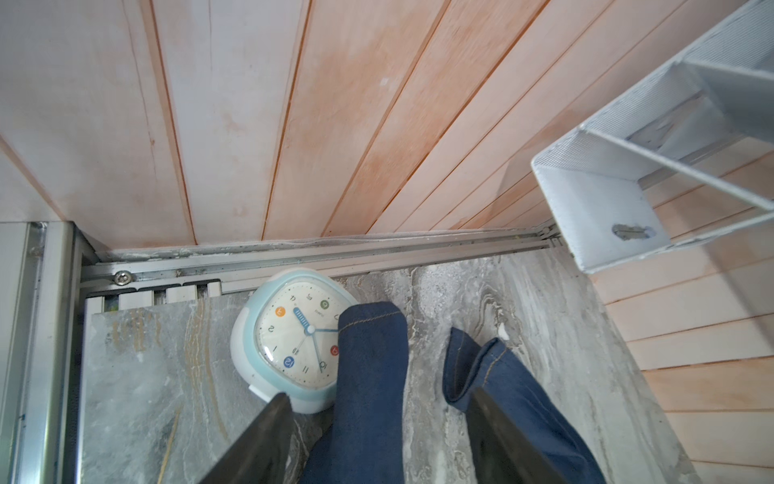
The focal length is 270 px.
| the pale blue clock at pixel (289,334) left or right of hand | Left. |
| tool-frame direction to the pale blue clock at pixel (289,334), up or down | Down. |
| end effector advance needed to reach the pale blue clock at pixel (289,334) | 0.10 metres. |
